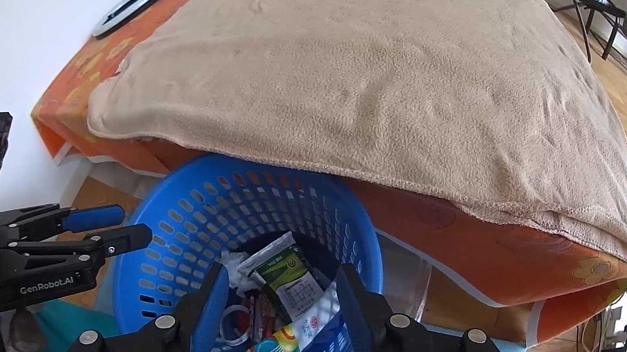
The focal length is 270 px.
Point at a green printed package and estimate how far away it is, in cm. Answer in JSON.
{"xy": [282, 269], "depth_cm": 36.8}
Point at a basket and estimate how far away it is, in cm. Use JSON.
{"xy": [218, 202], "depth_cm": 31.9}
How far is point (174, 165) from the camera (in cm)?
34.1
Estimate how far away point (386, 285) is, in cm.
39.3
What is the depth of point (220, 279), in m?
0.10
